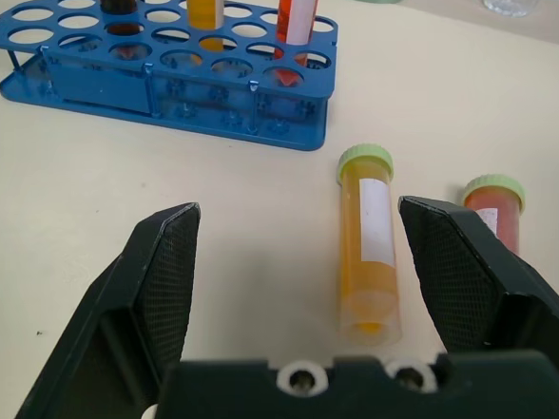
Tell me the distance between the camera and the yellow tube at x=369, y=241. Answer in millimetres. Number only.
196
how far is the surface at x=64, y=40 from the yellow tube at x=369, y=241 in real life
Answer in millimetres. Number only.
238
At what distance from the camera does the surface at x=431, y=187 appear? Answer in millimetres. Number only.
260
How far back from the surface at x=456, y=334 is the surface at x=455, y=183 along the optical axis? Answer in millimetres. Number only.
189
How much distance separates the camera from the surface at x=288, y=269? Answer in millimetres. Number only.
204
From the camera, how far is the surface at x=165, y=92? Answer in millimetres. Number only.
262
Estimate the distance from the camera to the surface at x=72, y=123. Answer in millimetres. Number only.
257
